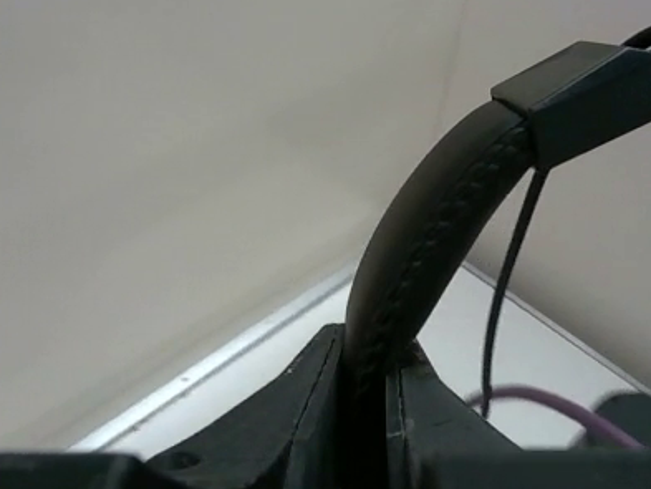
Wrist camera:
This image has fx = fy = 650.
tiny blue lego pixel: not in view
